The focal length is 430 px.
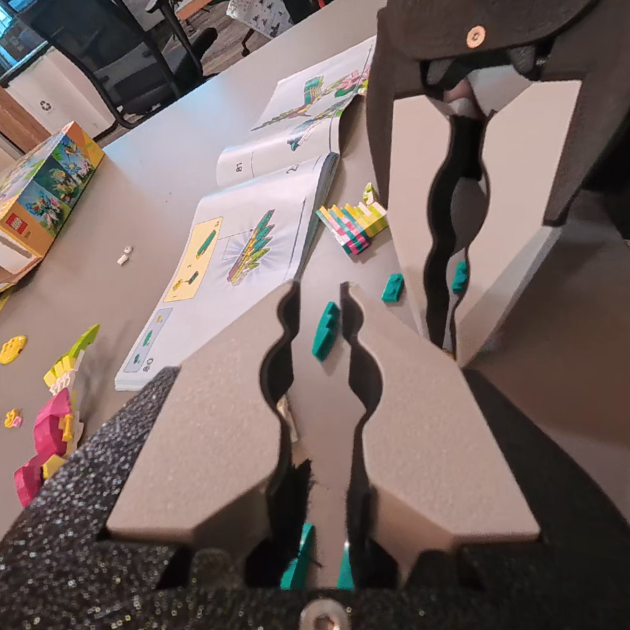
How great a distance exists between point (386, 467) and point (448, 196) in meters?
0.126

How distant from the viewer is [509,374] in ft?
0.538

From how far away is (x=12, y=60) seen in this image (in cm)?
449.1

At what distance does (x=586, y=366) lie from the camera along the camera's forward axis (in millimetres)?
152

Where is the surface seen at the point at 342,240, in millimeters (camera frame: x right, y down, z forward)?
(17, -43, 255)

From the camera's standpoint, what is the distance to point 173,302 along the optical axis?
32.1 cm

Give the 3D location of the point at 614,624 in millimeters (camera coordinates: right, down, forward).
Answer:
(38, 39, 52)

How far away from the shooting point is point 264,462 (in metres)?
0.073

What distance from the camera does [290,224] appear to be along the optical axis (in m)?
0.293

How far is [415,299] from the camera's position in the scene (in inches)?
6.73

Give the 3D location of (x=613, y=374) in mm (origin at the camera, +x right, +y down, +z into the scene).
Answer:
(103, 21, 146)

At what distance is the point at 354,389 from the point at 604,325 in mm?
108

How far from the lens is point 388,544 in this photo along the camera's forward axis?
0.241 ft

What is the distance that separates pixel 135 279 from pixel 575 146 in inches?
13.72

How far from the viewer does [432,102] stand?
0.156 m
